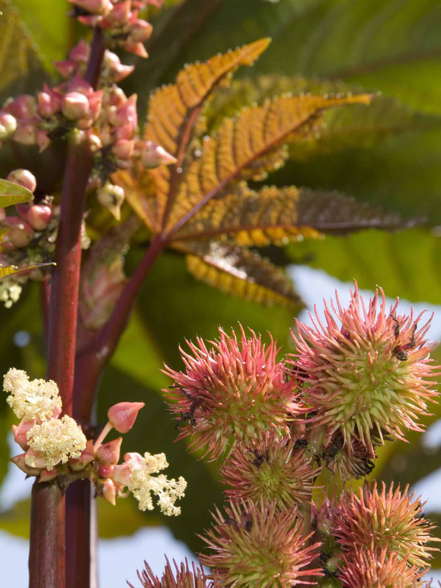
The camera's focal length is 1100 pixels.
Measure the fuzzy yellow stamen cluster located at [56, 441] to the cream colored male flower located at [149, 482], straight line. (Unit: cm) 2.5 cm
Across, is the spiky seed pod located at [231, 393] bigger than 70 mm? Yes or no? No.
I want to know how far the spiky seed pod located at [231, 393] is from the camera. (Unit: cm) Roughly 24.5 cm from the viewpoint.
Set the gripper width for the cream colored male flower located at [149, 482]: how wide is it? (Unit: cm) Somewhere near 1.1 cm.
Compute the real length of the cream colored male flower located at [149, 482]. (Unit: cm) It measures roughly 1.7 cm.
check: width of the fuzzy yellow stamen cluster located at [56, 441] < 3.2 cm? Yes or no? Yes.
